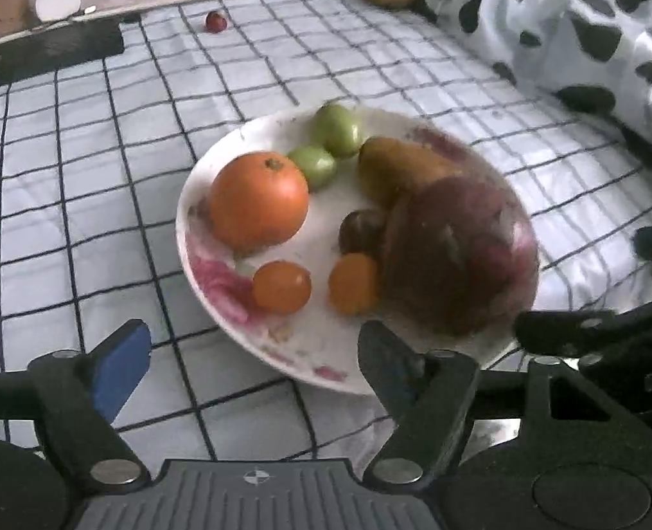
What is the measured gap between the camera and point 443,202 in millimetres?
205

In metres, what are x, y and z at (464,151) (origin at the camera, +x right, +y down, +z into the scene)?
(0.093, -0.073, 0.301)

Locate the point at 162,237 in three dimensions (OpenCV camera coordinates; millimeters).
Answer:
(-95, -16, 266)

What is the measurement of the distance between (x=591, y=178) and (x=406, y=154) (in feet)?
0.645

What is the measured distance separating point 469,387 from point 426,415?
0.014 metres

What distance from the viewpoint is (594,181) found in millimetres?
354

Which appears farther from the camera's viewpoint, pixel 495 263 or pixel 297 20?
pixel 297 20

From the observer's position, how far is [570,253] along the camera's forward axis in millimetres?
300

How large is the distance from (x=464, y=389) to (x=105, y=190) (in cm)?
26.6

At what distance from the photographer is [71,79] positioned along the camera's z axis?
1.160 feet

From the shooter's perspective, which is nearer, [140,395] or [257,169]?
[140,395]

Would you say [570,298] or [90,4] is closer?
[570,298]

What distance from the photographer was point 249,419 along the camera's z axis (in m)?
0.211

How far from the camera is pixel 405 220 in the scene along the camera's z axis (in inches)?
8.32

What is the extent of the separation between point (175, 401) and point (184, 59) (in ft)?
1.006

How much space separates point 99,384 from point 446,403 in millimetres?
71

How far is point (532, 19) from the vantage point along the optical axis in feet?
1.432

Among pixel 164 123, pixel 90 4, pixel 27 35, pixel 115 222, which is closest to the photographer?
pixel 115 222

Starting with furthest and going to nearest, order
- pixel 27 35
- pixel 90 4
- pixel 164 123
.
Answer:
1. pixel 90 4
2. pixel 27 35
3. pixel 164 123

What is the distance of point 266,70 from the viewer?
386 mm

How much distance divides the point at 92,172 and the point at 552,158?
355mm

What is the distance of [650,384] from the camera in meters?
0.116

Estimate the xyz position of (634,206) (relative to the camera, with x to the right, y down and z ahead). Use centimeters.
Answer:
(26.6, -4.1, 34.3)
